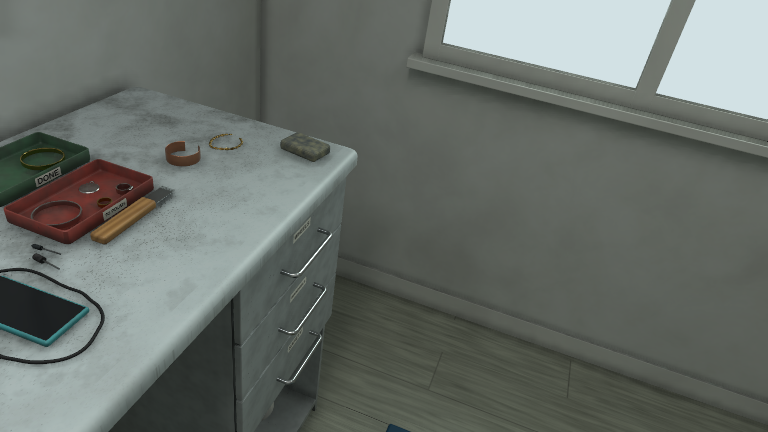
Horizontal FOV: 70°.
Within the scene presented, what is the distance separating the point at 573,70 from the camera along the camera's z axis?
1.52 m

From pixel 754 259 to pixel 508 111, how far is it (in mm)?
847

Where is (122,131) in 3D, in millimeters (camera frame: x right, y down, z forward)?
(-533, -172, 1110)

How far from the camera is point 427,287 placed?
208.1cm

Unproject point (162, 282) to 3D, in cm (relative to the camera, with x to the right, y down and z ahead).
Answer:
(-31.2, 9.4, 76.6)

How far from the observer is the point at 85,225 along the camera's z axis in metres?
0.82

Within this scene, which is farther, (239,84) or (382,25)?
(239,84)

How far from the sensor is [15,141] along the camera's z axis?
3.199 feet

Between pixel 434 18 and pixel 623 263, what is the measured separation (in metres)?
0.98

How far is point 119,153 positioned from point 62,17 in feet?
1.03

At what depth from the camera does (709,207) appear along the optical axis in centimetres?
158.3

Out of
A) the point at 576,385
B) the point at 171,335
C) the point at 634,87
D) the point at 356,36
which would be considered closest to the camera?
the point at 171,335

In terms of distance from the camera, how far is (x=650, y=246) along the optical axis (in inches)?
67.05

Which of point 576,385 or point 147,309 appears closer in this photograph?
point 147,309

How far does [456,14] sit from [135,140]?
0.94 meters

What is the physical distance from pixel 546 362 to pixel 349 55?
127.2 centimetres

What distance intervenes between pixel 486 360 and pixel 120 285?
1.45 metres

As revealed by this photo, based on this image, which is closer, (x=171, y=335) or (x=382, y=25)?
(x=171, y=335)

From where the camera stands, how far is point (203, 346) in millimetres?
972

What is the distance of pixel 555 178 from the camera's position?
5.582 feet

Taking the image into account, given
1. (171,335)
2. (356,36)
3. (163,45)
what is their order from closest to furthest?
(171,335)
(163,45)
(356,36)

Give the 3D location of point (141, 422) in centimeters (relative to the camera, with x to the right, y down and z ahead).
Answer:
(-53.1, 45.2, 119.2)

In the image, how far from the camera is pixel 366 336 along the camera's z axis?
1.95 metres
